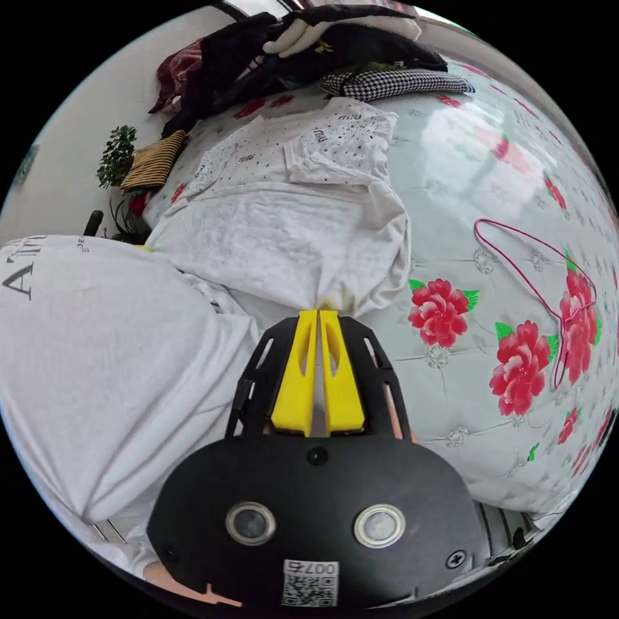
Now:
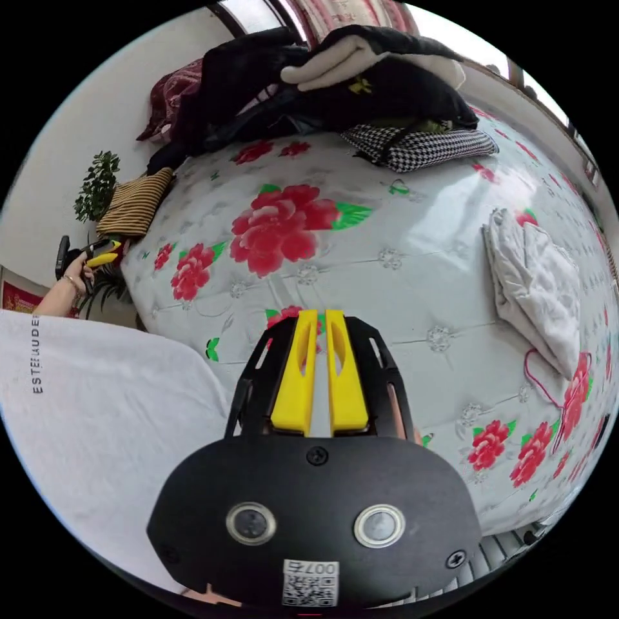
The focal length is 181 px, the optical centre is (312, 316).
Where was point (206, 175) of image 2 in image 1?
[213, 131]
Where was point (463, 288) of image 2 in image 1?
[399, 169]
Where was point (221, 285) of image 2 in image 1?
[217, 196]
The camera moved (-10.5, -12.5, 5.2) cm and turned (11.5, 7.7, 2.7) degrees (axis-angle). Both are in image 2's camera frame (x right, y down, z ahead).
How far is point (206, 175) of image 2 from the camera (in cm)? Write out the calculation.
In image 1: (213, 131)
Lens distortion: too large to triangulate
Depth by eye: about 37.2 cm
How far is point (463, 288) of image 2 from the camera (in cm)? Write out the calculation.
In image 1: (399, 169)
Lens distortion: too large to triangulate
Depth by eye: about 17.5 cm
